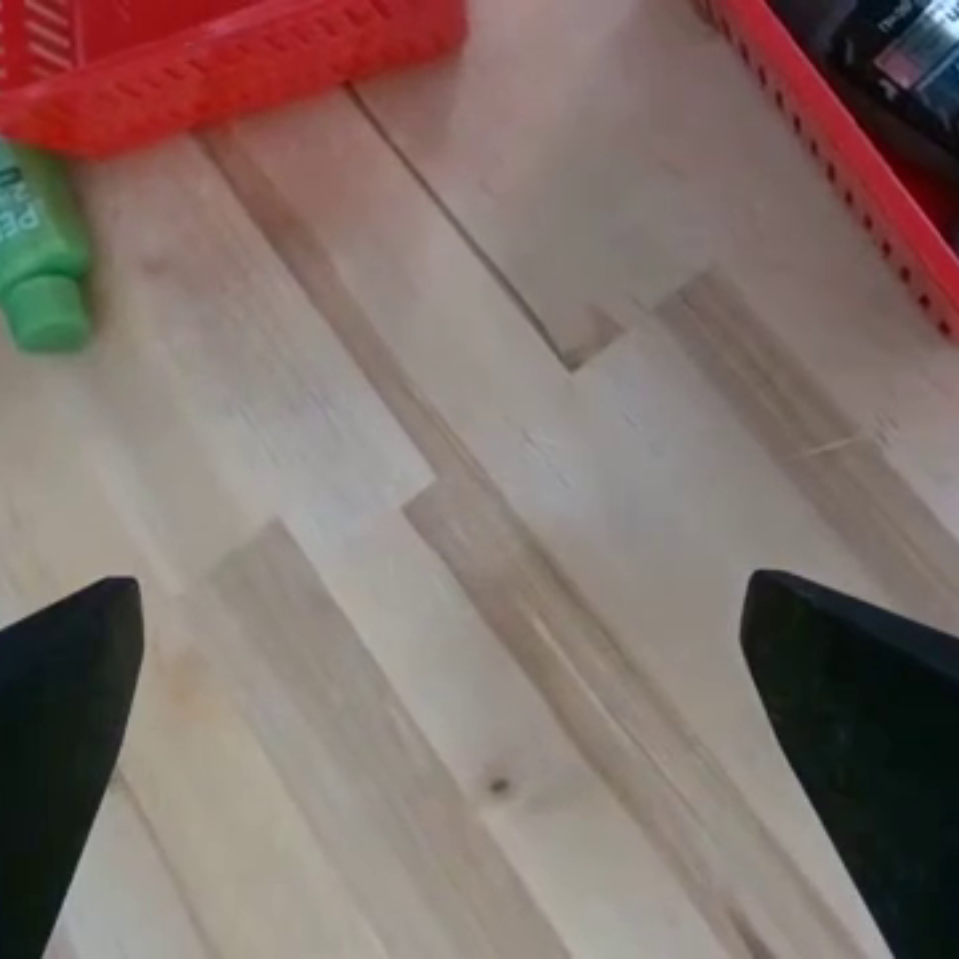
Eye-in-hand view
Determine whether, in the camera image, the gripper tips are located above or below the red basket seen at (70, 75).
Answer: below
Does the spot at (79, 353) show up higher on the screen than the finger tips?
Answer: yes
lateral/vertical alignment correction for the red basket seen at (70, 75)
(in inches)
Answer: 3 in to the left, then 3 in up
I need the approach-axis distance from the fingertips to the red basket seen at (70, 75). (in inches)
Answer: 5 in
